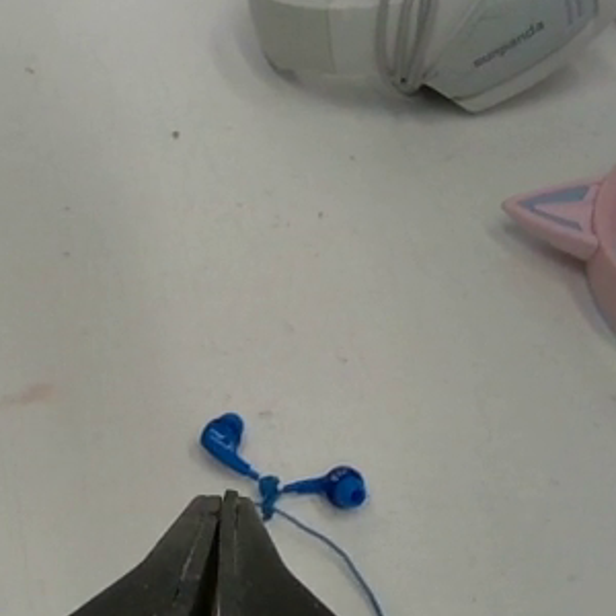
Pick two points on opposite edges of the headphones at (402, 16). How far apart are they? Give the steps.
Real size ≈ 19.3 cm
Opposite edges: (253, 16), (614, 16)
Size in pixels = 614 − 253 = 361 px
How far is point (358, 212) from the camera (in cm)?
41.5
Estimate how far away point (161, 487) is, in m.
0.333
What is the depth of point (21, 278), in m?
0.403
